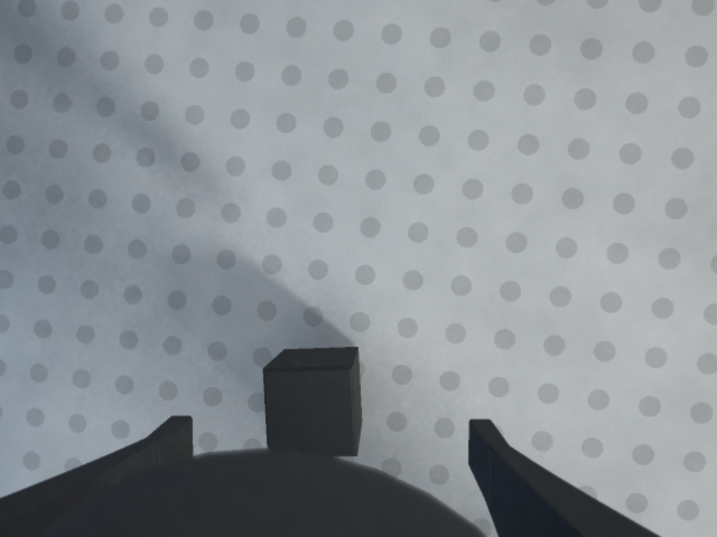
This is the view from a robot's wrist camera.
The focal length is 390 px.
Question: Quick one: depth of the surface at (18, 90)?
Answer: 20.1 cm.

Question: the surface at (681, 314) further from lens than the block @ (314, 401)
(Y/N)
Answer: Y.

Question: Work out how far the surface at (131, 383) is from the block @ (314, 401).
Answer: 10.8 cm.

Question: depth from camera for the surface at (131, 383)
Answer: 20.0 cm.

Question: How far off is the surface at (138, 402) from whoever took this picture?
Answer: 20.0 cm.

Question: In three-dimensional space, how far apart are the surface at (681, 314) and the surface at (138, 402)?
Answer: 26.7 cm.

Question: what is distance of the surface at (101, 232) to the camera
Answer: 19.9 cm.

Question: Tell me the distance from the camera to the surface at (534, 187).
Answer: 18.5 cm.

